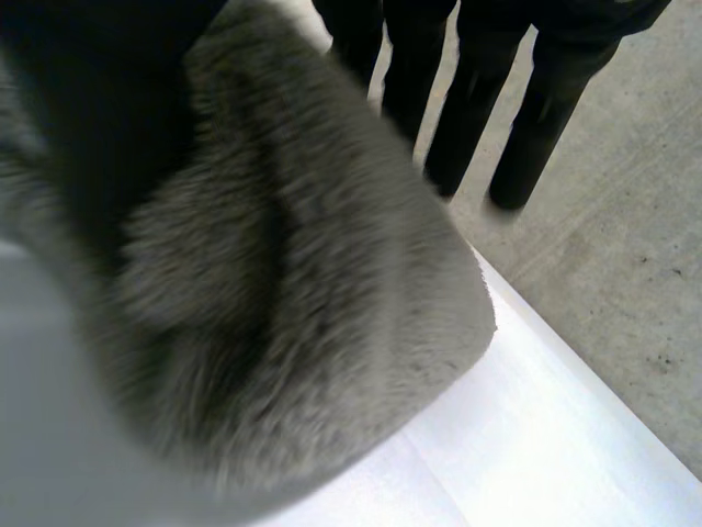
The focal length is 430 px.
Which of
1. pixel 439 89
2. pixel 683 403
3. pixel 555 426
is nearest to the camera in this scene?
pixel 555 426

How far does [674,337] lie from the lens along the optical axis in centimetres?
55.6

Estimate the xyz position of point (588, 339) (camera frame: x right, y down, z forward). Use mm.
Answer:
(342, 113, 608)

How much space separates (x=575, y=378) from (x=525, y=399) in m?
0.216

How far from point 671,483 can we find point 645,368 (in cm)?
20.2

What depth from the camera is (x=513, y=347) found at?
366mm

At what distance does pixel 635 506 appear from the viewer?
0.279 metres

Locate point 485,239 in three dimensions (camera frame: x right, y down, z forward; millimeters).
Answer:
(221, -32, 692)

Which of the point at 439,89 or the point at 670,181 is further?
the point at 439,89

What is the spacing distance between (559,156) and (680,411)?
1.235ft

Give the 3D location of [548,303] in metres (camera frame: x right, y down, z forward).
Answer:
(0.299, 0.065, 0.637)

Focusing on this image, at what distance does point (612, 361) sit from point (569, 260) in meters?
0.150

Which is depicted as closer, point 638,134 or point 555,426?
point 555,426

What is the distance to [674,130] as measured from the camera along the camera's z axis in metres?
0.569

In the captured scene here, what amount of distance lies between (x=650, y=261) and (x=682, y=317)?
8.0 cm

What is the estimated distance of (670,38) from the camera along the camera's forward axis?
57.7 cm

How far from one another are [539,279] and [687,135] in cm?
26.3

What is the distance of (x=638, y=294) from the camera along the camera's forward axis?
1.901 feet

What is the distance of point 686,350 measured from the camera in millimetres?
550

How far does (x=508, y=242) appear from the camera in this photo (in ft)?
2.207

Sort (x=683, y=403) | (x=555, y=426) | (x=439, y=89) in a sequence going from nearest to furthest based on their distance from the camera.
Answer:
(x=555, y=426) < (x=683, y=403) < (x=439, y=89)

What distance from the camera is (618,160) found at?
23.68 inches

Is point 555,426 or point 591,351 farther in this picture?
point 591,351
